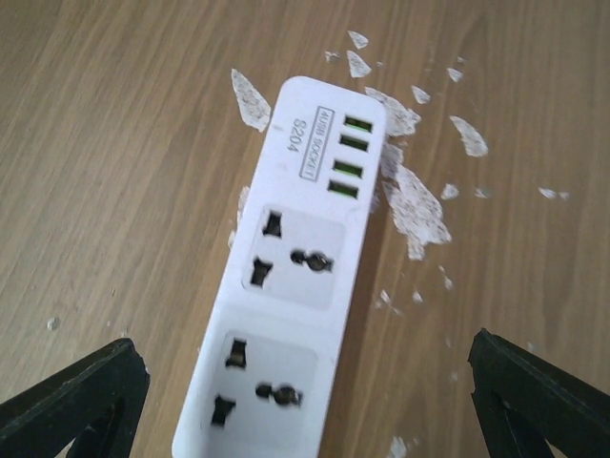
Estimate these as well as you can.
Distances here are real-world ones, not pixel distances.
Prompt: Tell me how far it is between point column 594, row 149 and point column 57, row 18.
Response: 29.8 centimeters

Prompt: What's the z-distance of point column 396, row 56 from the camera?
Response: 20.8 centimeters

Prompt: In this image, which is closer: point column 234, row 188 or point column 594, row 149?
Response: point column 234, row 188

Prompt: Estimate depth: point column 57, row 18.
Response: 18.4 centimeters

Prompt: what is distance of point column 215, row 116 to the camera
Response: 18.3 centimeters

Prompt: Say the depth of point column 99, row 24.
Response: 18.6 centimeters

Prompt: Range to point column 99, row 359?
Response: 8.0 centimeters

